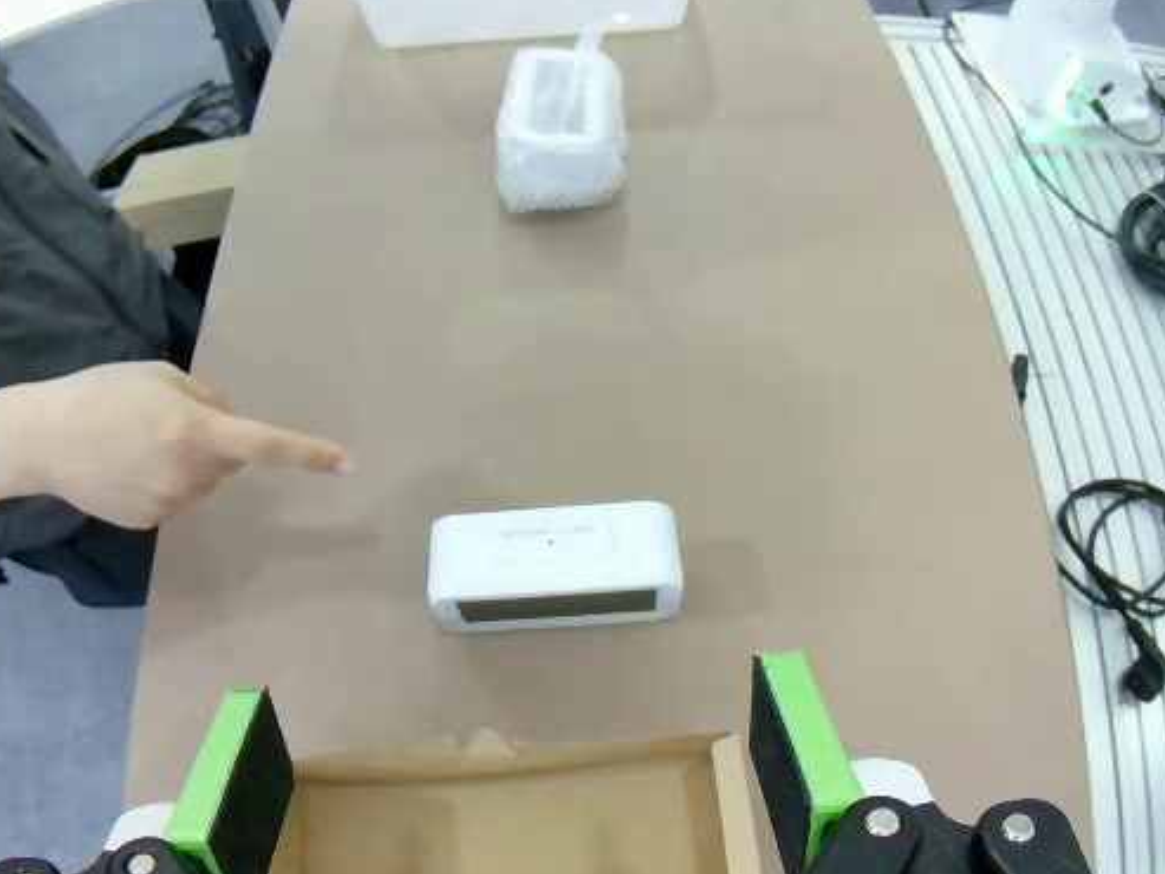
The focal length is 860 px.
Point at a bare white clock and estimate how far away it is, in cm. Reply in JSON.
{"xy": [551, 563], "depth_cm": 44.3}
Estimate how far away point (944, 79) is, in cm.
84.9
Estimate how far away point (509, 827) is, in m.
0.452
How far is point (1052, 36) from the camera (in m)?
0.723
